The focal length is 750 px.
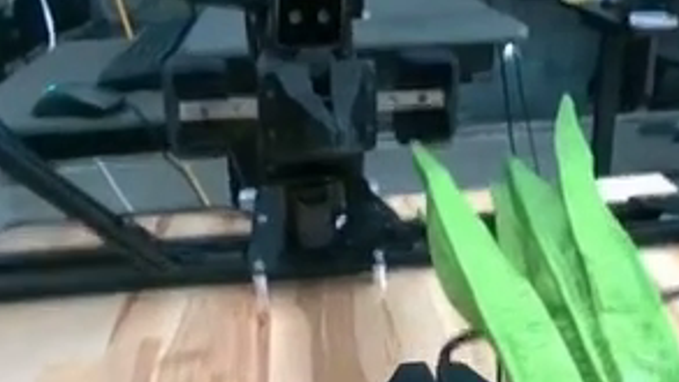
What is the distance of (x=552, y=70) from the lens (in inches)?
142.28

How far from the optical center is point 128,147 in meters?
0.98

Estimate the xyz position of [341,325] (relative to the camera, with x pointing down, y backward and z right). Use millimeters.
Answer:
(107, -589, 2)

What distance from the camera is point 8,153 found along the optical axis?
0.63 metres

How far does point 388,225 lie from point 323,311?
12.8 centimetres

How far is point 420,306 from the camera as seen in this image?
1.995 feet

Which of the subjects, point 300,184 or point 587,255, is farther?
point 300,184

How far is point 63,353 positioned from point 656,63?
131.71 inches

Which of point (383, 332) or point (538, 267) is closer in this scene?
point (538, 267)

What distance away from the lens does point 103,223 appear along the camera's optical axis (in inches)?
25.73

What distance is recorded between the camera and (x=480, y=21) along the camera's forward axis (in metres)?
1.07

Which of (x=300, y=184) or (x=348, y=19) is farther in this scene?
(x=300, y=184)

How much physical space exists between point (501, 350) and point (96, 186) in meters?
0.76

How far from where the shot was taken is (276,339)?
0.58 metres

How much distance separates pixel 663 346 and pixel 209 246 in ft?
1.59

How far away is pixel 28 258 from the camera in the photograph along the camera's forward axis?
0.70 m

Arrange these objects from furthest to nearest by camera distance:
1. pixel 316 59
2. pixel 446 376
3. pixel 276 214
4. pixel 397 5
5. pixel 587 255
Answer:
pixel 397 5
pixel 276 214
pixel 316 59
pixel 587 255
pixel 446 376

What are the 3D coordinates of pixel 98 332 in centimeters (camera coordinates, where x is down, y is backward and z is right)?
(11.5, -60.5, -19.4)

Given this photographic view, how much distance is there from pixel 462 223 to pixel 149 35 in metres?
1.07

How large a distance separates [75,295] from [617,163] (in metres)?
2.93

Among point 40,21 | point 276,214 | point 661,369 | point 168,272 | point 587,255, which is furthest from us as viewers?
point 40,21

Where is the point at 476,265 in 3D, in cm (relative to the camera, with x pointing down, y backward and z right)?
(3.3, -32.4, 6.0)

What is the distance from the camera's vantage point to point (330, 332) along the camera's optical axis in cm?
58.3
